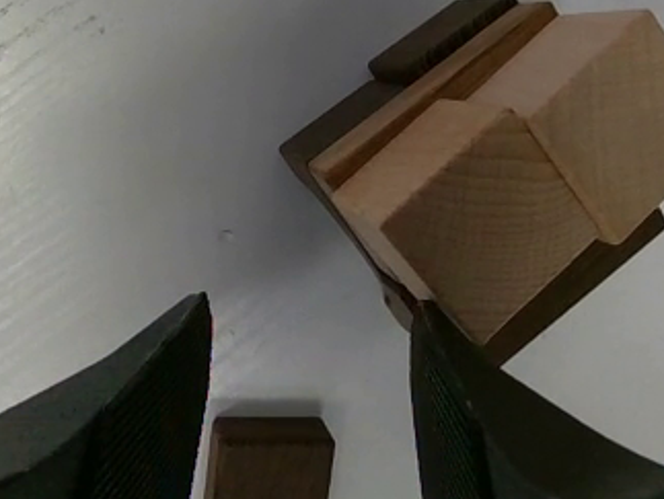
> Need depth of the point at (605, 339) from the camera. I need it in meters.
0.236 m.
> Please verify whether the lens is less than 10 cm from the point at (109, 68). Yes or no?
No.
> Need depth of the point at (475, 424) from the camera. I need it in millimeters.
88 mm.
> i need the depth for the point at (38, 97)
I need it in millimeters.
179 mm.
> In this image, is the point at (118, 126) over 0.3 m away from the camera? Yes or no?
No.
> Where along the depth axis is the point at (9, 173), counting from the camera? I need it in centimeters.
18.1 cm.
